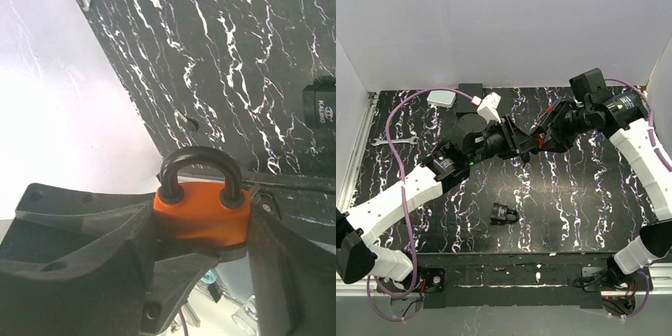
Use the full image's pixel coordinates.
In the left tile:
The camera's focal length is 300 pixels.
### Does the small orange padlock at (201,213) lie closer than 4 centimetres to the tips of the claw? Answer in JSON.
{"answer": true}

